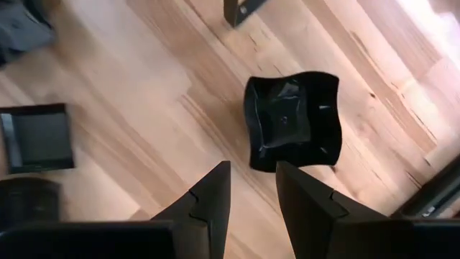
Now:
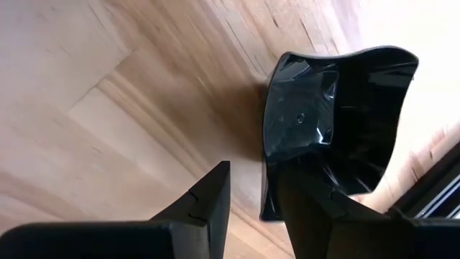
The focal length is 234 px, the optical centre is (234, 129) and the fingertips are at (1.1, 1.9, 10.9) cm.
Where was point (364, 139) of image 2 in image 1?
[327, 132]
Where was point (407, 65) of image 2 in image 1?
[332, 80]
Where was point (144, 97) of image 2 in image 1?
[198, 106]
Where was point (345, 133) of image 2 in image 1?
[316, 128]
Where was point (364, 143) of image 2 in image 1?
[327, 136]
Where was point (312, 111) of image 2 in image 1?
[292, 115]
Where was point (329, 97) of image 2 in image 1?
[299, 106]
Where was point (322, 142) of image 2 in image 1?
[304, 136]
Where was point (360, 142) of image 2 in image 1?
[325, 135]
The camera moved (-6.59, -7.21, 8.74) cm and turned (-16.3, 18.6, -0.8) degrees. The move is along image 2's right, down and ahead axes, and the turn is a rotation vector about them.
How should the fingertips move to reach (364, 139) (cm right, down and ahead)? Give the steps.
In image 1: (327, 132)
Lens distortion: small
With the camera's turn undone = (327, 132) rotated by (16.3, -18.6, 0.8) degrees = (248, 66)
Parallax in x = 248 - 364 = -116 px
Pixels from centre = 248 - 234 = 14 px
Depth = (focal length · move right - pixels from centre · move ahead) / parallax = (234 · (-6.59) - 14 · 8.74) / (-116) = (-1542.06 - 122.36) / (-116) = -1664.42 / (-116) = 14.3 cm
Right of the camera = (x - centre x) · depth / focal length = (364 - 234) · 14.3 / 234 = 7.9 cm
Down from the camera = (y - centre y) · depth / focal length = (139 - 129) · 14.3 / 234 = 0.6 cm
Offset = (right, down, depth) - fingertips = (7.9, 0.6, 14.3) - (1.1, 1.9, 10.9) = (6.8, -1.3, 3.4) cm
Between the fingers? no
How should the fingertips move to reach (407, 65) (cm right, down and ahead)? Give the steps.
In image 1: (332, 80)
Lens distortion: small
With the camera's turn undone = (332, 80) rotated by (16.3, -18.6, 0.8) degrees = (257, 12)
Parallax in x = 257 - 407 = -150 px
Pixels from centre = 257 - 234 = 23 px
Depth = (focal length · move right - pixels from centre · move ahead) / parallax = (234 · (-6.59) - 23 · 8.74) / (-150) = (-1542.06 - 201.02) / (-150) = -1743.08 / (-150) = 11.6 cm
Right of the camera = (x - centre x) · depth / focal length = (407 - 234) · 11.6 / 234 = 8.6 cm
Down from the camera = (y - centre y) · depth / focal length = (65 - 129) · 11.6 / 234 = -3.2 cm
Offset = (right, down, depth) - fingertips = (8.6, -3.2, 11.6) - (1.1, 1.9, 10.9) = (7.5, -5.1, 0.7) cm
Between the fingers? no
